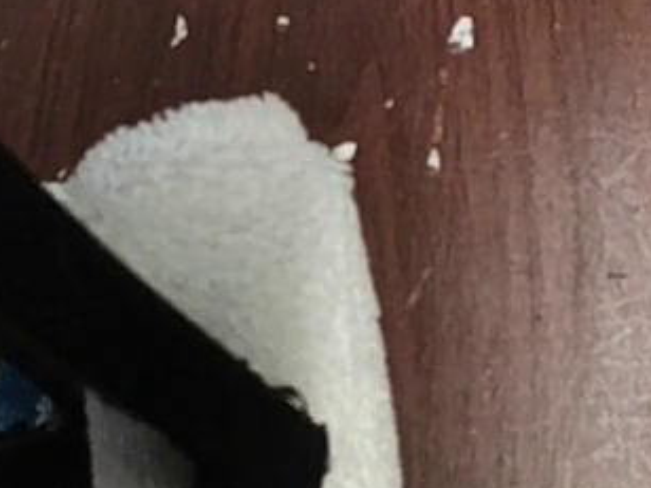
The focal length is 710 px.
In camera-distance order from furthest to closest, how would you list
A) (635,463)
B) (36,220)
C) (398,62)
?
(398,62) > (635,463) > (36,220)

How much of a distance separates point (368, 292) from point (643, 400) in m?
0.048

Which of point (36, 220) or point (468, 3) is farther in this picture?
point (468, 3)

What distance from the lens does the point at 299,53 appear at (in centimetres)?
12.7

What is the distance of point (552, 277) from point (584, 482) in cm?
3.3

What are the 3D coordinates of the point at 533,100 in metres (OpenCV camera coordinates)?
(0.036, -0.025, 0.119)

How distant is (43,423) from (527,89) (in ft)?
0.323

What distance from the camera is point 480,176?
11.7 centimetres

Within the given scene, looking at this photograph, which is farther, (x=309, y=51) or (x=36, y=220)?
(x=309, y=51)

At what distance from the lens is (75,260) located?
0.159ft

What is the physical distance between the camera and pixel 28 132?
5.15 inches

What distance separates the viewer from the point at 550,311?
0.363 feet

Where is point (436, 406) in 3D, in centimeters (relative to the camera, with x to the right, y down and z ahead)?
(1.8, 2.6, 10.9)

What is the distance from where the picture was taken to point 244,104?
0.399 feet

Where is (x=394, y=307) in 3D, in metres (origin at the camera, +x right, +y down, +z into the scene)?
(0.011, 0.010, 0.114)

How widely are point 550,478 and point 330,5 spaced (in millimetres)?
92

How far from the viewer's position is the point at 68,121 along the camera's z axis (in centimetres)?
13.0

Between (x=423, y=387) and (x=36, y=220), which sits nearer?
(x=36, y=220)

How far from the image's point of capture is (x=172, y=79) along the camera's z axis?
0.129 m

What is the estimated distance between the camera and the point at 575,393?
107 millimetres

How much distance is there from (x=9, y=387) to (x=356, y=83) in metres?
0.081

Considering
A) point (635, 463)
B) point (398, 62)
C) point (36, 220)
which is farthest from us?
point (398, 62)

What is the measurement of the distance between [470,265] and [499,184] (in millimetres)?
15
